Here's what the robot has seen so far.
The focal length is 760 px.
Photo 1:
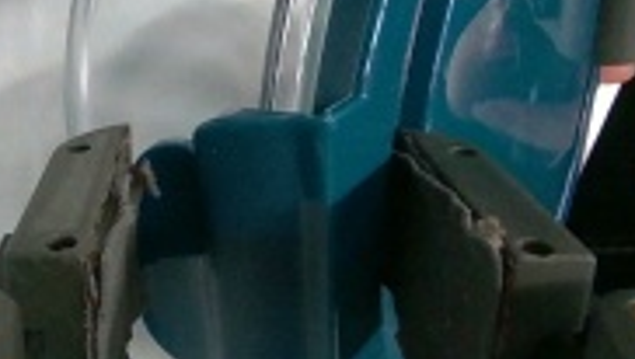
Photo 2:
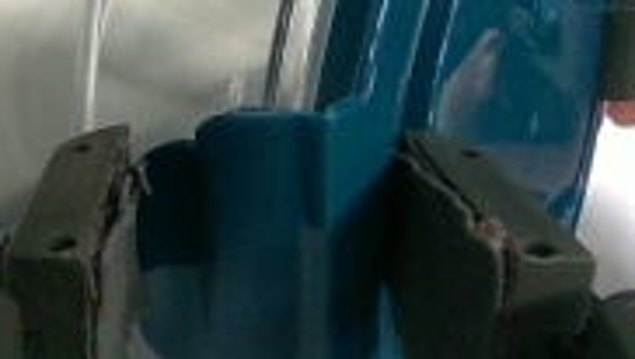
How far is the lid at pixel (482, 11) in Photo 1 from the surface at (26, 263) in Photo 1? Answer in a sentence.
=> It's about 0.096m.
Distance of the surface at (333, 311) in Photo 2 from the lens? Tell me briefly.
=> 0.097m or so.
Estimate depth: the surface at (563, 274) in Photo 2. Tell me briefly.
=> Looks like 0.074m.
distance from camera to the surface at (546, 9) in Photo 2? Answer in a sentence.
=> That's 0.170m.
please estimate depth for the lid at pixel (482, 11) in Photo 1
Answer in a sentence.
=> The depth is 0.138m.
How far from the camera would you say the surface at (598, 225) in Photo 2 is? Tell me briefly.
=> Around 0.406m.
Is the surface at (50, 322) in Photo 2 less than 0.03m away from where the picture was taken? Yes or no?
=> no
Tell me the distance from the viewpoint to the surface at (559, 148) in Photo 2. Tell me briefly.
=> Roughly 0.193m from the viewpoint.
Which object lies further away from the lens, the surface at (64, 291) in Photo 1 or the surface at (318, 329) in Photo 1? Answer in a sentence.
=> The surface at (318, 329) in Photo 1 is deeper.
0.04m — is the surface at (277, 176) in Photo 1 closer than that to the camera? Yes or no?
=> no
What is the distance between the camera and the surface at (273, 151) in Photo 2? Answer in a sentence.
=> It's 0.091m away.
